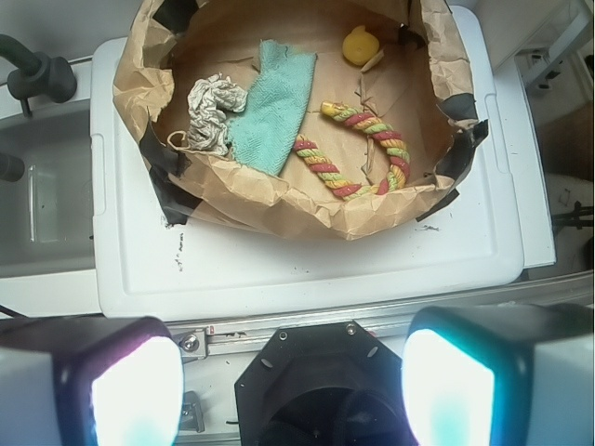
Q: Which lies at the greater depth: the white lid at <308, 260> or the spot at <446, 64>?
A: white lid at <308, 260>
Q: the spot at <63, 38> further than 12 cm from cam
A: Yes.
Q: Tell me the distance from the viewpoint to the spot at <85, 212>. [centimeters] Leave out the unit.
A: 30.6
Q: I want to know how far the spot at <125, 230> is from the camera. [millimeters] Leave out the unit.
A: 299
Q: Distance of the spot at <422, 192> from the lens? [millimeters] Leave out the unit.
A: 192
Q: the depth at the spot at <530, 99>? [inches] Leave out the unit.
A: 11.5
